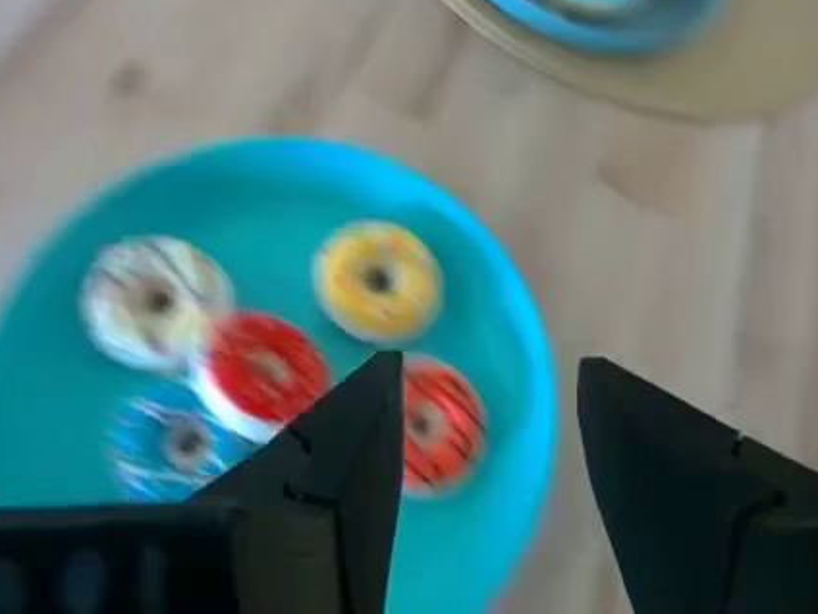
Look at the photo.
Lateral offset, tool tip to the blue sprinkled donut located at 174,448? Answer: 100 mm left or so.
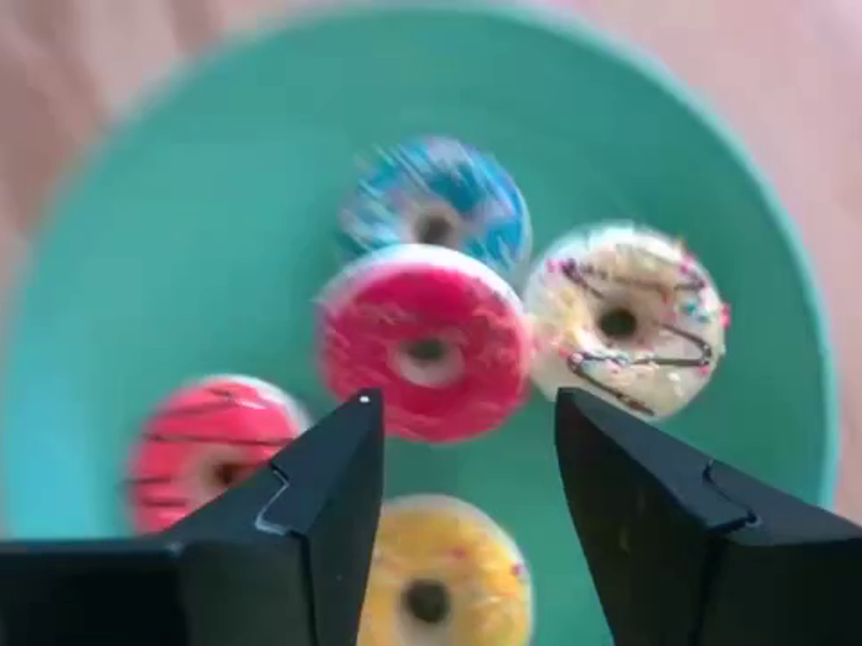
Lateral offset, tool tip to the white sprinkled donut located at 627,307? Answer: 36 mm right or so.
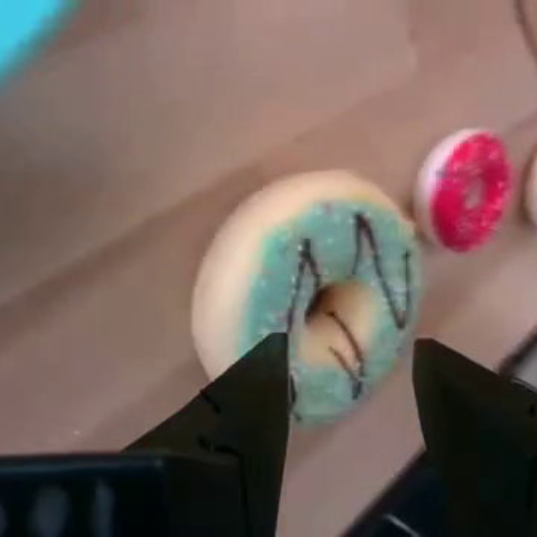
Lateral offset, tool tip to the pink donut located at 464,185? Answer: 47 mm right or so.
